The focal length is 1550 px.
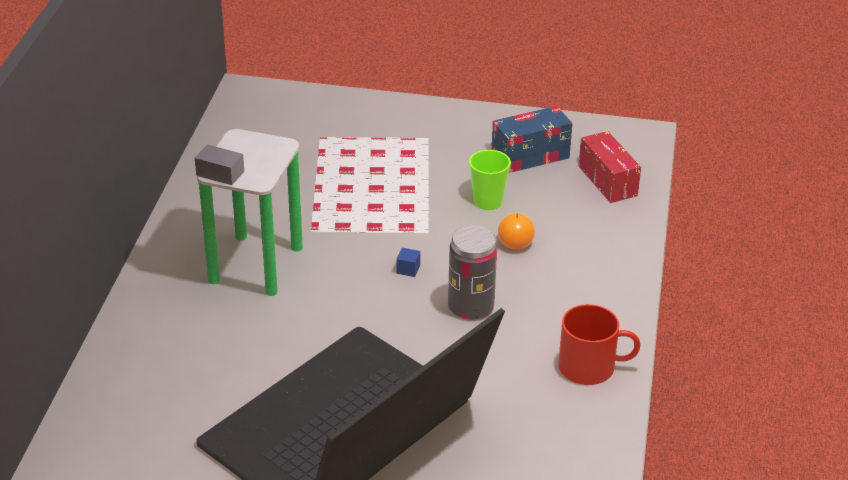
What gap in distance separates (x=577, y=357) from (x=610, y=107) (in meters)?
1.865

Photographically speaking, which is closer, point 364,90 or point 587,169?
point 587,169

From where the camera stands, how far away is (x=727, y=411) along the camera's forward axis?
3.299 m

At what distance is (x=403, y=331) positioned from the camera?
2.568 m

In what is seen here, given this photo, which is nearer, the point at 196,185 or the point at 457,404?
the point at 457,404

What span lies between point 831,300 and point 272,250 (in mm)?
1568

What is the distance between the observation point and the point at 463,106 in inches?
121.86

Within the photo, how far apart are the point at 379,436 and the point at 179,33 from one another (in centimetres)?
99.2

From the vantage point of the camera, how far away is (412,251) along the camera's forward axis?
2679 millimetres

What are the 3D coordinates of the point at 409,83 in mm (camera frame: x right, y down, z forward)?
(-40, -432, 4290)

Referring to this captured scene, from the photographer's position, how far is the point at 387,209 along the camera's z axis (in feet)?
9.275

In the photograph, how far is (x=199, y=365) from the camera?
2498 millimetres

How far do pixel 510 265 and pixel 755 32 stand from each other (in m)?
2.096

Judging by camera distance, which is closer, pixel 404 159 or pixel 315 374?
pixel 315 374

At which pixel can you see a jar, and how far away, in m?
(472,272), 2.522 m

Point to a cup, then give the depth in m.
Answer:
(489,178), 2.772 m

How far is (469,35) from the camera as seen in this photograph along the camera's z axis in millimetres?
4493

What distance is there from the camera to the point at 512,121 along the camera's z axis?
2.909m

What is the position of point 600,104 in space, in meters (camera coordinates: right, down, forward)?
(0.479, -0.368, 4.218)
